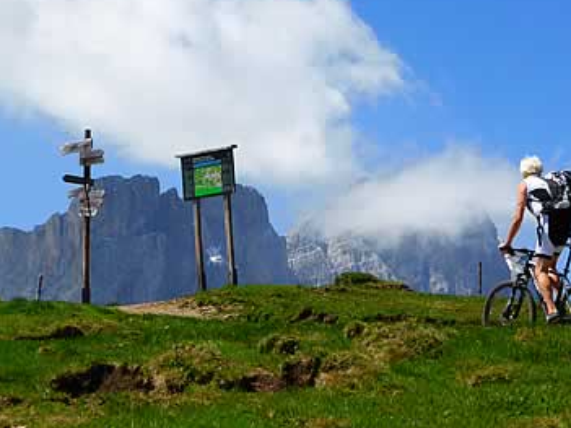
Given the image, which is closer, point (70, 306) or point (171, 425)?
point (171, 425)

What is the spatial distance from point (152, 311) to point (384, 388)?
1956cm

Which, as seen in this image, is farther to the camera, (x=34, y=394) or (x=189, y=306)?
(x=189, y=306)

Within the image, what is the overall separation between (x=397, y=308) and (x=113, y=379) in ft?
48.7

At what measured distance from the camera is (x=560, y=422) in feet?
51.1

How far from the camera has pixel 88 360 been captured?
72.9 ft

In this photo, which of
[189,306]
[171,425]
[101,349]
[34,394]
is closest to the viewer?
[171,425]

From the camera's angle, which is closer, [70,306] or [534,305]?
[534,305]

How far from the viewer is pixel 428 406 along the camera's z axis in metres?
17.8

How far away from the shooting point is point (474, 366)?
20.5 m

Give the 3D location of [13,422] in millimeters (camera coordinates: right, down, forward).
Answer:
(-4452, 3415, 17726)

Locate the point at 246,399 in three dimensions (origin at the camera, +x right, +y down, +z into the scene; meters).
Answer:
(-0.69, 3.25, 19.18)

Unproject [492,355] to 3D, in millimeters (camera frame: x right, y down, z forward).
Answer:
(3945, 2705, 21218)

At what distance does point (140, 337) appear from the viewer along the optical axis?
25.8 m

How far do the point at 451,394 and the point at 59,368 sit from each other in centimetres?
799

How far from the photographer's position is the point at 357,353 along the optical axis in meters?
21.9

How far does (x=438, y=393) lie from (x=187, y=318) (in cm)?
1517

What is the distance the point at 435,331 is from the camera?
23672 millimetres

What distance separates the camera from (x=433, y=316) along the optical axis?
3093 centimetres

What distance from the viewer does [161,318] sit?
3256cm

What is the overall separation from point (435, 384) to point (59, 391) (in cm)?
699

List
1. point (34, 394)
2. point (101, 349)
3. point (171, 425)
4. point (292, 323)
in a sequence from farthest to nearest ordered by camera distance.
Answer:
point (292, 323)
point (101, 349)
point (34, 394)
point (171, 425)

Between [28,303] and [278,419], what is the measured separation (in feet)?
60.7
